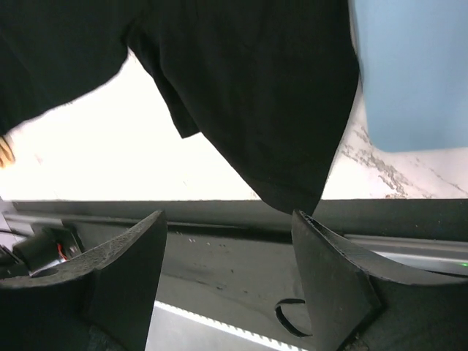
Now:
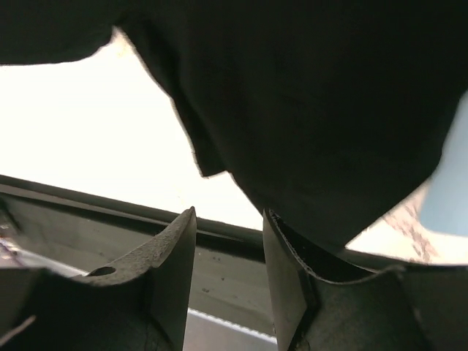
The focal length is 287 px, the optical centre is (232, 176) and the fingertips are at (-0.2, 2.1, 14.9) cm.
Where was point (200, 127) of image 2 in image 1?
[173, 94]
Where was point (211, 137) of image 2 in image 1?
[181, 100]
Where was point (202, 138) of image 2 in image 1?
[174, 102]
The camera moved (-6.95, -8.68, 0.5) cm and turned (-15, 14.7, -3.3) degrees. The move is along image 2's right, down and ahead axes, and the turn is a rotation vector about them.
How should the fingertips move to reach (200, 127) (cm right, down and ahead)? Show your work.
Match in image 1: (173, 94)
Lens distortion: small
Corrected for the turn = (173, 94) rotated by (15, -14.7, 3.3) degrees = (84, -17)
Shift in y = -17 - 127 = -144 px
Pixels from centre = -17 - 176 = -193 px
Depth = (focal length * move down - pixels from centre * move ahead) / shift = (287 * (-8.68) - (-193) * 0.5) / (-144) = (-2491.16 - (-96.5)) / (-144) = -2394.66 / (-144) = 16.6 cm
Right of the camera = (x - centre x) * depth / focal length = (200 - 232) * 16.6 / 287 = -1.9 cm
Down from the camera = (y - centre y) * depth / focal length = (127 - 176) * 16.6 / 287 = -2.8 cm
Offset = (right, down, depth) - fingertips = (-1.9, -2.8, 16.6) - (-0.2, 2.1, 14.9) = (-1.7, -4.9, 1.7) cm
If I closed now, would that point be between the fingertips? no
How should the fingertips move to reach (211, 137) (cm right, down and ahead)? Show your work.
Match in image 1: (181, 100)
Lens distortion: small
Corrected for the turn = (181, 100) rotated by (15, -14.7, 3.3) degrees = (95, -7)
Shift in y = -7 - 137 = -144 px
Pixels from centre = -7 - 176 = -183 px
Depth = (focal length * move down - pixels from centre * move ahead) / shift = (287 * (-8.68) - (-183) * 0.5) / (-144) = (-2491.16 - (-91.5)) / (-144) = -2399.66 / (-144) = 16.7 cm
Right of the camera = (x - centre x) * depth / focal length = (211 - 232) * 16.7 / 287 = -1.2 cm
Down from the camera = (y - centre y) * depth / focal length = (137 - 176) * 16.7 / 287 = -2.3 cm
Offset = (right, down, depth) - fingertips = (-1.2, -2.3, 16.7) - (-0.2, 2.1, 14.9) = (-1.0, -4.4, 1.8) cm
If I closed now, would that point be between the fingertips? no
